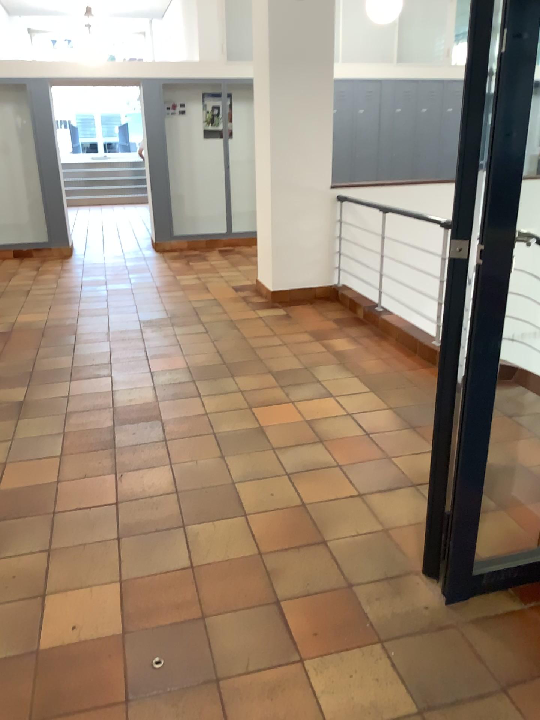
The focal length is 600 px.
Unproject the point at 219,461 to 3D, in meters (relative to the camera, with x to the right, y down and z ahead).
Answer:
(-0.24, 0.53, 2.87)

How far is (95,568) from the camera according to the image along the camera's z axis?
2.16m

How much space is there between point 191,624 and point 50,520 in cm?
86

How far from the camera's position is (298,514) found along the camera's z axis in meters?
2.44

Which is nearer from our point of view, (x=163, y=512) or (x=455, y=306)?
(x=455, y=306)

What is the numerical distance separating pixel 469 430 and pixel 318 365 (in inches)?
88.6

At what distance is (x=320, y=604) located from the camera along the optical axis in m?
1.97

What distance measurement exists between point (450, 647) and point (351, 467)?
3.49 feet

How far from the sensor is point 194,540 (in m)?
2.30

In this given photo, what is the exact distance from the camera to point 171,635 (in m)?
1.86

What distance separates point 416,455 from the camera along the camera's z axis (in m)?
2.88

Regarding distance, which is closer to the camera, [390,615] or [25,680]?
[25,680]

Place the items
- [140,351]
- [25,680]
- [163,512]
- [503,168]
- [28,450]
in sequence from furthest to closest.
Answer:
[140,351] → [28,450] → [163,512] → [25,680] → [503,168]

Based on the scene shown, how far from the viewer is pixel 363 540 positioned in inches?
89.6

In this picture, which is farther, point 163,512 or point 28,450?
point 28,450

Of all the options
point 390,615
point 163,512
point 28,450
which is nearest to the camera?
point 390,615

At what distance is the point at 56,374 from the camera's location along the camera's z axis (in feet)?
13.1

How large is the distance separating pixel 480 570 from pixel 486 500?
56cm

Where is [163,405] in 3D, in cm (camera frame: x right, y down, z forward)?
(-62, 31, 349)

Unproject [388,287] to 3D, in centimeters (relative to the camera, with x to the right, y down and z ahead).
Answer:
(92, -50, 459)

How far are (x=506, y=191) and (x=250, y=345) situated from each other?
3.01 meters

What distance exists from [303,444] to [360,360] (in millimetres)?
1254

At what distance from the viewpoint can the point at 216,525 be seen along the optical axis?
239 centimetres
